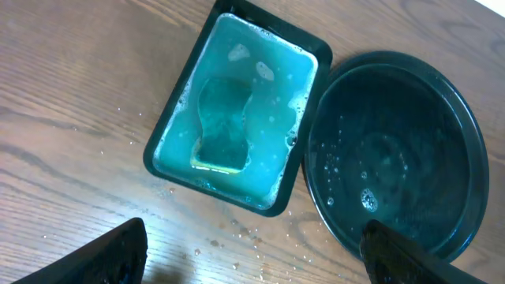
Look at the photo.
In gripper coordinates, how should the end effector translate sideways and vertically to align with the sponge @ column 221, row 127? 47 millimeters left; 66 millimeters down
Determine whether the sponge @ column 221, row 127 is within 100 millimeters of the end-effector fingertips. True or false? False
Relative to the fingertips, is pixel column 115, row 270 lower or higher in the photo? Lower
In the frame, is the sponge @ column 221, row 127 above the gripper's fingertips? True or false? True
